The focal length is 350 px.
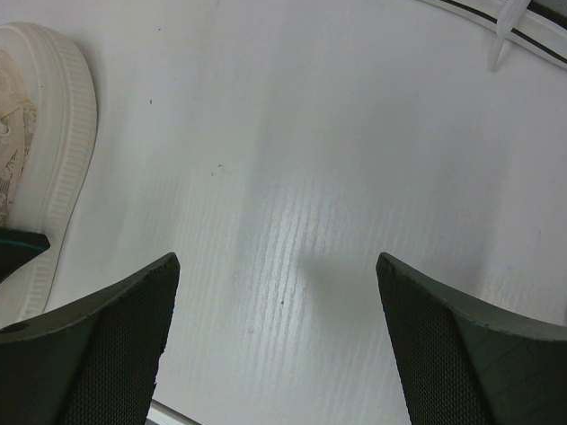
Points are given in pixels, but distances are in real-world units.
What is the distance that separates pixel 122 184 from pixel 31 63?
0.111m

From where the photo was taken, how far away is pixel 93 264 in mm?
268

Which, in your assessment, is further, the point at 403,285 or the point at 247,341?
the point at 247,341

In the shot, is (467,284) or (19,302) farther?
(19,302)

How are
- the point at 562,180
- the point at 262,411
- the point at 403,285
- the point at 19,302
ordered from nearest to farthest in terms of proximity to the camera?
the point at 403,285, the point at 562,180, the point at 262,411, the point at 19,302

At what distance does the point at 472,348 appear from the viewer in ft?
0.247

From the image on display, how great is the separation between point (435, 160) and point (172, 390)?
0.216 m

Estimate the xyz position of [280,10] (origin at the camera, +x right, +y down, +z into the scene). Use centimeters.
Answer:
(-0.2, -13.2, 22.8)

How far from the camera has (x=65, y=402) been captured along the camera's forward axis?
71 millimetres

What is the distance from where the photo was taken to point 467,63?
0.184 meters

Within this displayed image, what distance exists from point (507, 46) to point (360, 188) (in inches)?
4.02

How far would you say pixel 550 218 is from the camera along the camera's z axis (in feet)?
0.538

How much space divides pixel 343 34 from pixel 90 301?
0.197 meters

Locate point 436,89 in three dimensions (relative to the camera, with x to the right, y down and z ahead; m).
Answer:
(0.082, -0.066, 0.188)

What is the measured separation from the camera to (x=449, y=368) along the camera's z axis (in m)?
0.086

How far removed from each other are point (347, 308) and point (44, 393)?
154 mm

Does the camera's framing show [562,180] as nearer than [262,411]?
Yes

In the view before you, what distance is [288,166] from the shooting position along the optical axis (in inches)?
8.49

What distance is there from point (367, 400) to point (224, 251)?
4.69 inches

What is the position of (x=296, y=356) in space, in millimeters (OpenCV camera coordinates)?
(7, 83, 202)

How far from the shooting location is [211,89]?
24.3cm

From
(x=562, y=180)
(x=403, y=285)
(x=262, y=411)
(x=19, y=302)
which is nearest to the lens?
(x=403, y=285)

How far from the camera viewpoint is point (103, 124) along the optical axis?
0.279 metres
